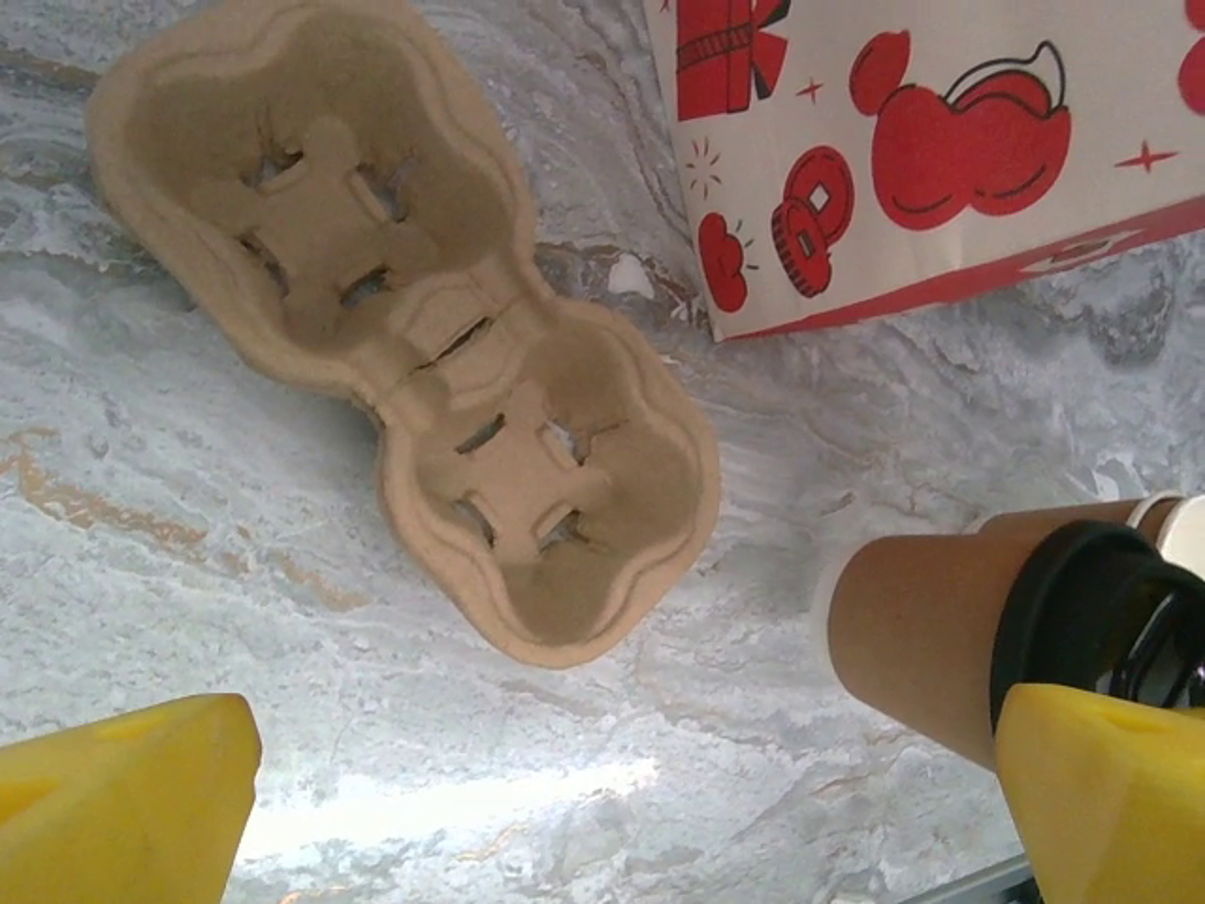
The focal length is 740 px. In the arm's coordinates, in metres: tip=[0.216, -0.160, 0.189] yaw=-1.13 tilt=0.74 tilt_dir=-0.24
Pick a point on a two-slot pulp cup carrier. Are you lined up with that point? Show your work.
Two-slot pulp cup carrier: pixel (405, 358)
Going straight down, the gripper lands at: (359, 606)
Offset right in the image ≈ 0.002 m
Offset up in the image ≈ 0.074 m
Image right, in the arm's axes = (cos(yaw), sin(yaw)) = (cos(-1.13), sin(-1.13)) = (0.427, -0.904)
Image up, in the arm's axes = (-sin(yaw), cos(yaw)) = (0.904, 0.427)
Move = offset right × image right + offset up × image up = 0.002 × (0.427, -0.904) + 0.074 × (0.904, 0.427) = (0.068, 0.030) m
Target = tip + move = (0.216, -0.160) + (0.068, 0.030) = (0.284, -0.130) m
Distance to move = √(0.068² + 0.030²) = 0.074 m
Lined up (within 0.02 m)? 0.074 ≥ 0.02, so no
